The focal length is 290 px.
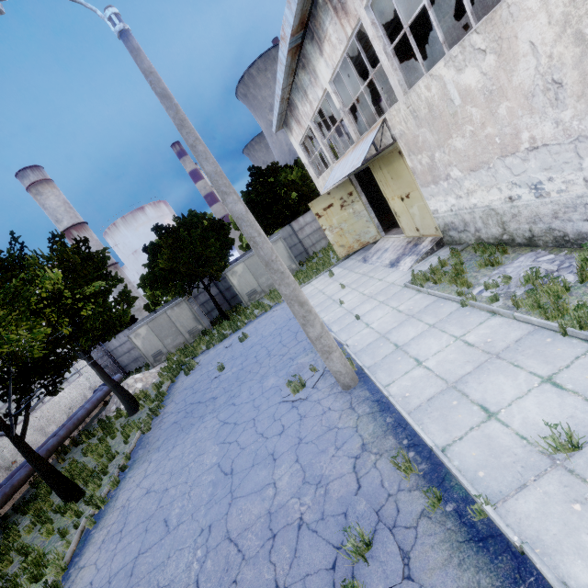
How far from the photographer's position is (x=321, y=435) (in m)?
6.28

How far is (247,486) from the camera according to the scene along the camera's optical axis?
6195 mm

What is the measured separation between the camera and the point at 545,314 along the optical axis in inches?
216

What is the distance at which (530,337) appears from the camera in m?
5.45

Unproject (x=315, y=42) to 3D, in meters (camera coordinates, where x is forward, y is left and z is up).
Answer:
(11.60, -0.85, 9.92)

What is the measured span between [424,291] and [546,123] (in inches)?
187

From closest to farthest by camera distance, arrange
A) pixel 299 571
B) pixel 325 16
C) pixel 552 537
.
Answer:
1. pixel 552 537
2. pixel 299 571
3. pixel 325 16

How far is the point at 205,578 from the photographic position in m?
4.89

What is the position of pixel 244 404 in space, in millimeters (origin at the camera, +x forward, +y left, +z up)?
(9477, 1584, -3569)

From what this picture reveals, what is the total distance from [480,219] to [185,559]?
1134 cm

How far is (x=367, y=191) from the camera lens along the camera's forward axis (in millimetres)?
22656

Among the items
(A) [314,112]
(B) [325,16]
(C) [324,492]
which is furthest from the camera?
(A) [314,112]

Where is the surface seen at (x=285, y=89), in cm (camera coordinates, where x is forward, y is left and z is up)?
(1602, 48, 1114)

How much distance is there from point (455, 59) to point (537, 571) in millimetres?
9333

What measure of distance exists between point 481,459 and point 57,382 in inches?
484

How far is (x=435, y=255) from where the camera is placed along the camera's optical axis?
11.4 m

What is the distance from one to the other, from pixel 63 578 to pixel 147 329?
17.7m

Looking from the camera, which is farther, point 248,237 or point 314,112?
point 314,112

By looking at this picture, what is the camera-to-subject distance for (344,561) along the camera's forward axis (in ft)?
12.9

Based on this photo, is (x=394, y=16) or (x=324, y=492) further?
(x=394, y=16)

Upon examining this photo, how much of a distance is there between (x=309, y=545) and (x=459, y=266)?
793cm

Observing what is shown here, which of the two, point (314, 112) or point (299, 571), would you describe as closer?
point (299, 571)

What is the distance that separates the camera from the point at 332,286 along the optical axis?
51.4 feet
